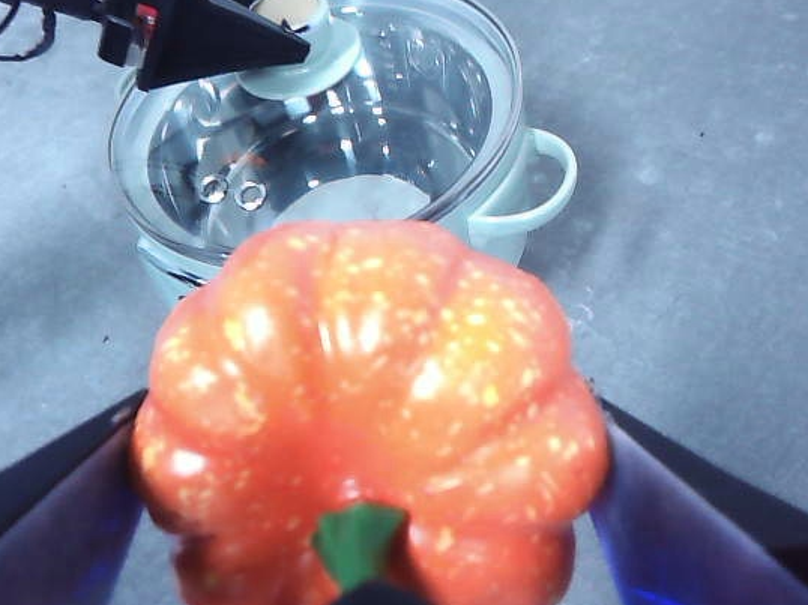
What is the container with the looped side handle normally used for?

It is a pot, normally used for cooking food.

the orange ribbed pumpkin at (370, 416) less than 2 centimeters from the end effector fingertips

No.

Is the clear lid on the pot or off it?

The clear lid is on the pot.

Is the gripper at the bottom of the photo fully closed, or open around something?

Open around an object

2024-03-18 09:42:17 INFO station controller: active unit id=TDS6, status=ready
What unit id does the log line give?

TDS6

